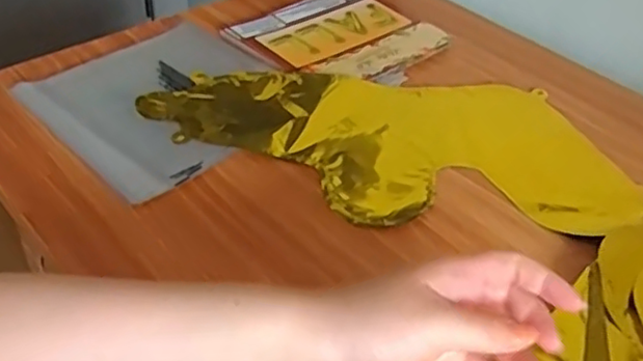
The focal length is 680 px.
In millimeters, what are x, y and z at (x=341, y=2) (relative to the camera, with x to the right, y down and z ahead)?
(23, -207, 787)

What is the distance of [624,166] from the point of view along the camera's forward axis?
59.8 centimetres

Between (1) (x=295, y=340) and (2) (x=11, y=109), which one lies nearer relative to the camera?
(1) (x=295, y=340)

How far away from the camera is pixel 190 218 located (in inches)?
20.98

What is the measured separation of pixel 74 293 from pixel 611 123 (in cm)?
51.5

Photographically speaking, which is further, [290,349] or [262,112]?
[262,112]

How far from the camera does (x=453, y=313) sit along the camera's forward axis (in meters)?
0.353

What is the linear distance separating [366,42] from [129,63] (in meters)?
0.246

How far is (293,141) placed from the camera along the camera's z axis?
0.601 m

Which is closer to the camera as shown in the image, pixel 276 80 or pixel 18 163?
pixel 18 163

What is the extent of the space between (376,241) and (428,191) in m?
0.069

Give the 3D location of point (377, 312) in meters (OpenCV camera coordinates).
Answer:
(0.029, 0.068, 0.351)

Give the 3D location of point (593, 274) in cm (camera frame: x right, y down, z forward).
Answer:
(19.3, 6.7, 48.2)

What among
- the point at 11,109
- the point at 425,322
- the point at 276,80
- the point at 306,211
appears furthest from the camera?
the point at 276,80

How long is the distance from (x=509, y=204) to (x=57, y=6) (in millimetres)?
1521

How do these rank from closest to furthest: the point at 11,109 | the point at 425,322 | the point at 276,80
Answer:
1. the point at 425,322
2. the point at 11,109
3. the point at 276,80

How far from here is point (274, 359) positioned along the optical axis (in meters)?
0.356

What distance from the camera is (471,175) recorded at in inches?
22.78

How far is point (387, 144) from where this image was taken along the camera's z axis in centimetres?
60.1

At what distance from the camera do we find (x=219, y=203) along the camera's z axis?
0.546 meters

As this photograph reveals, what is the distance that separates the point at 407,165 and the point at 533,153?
0.112 metres

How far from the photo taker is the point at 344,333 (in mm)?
350

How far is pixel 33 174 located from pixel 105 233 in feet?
0.291
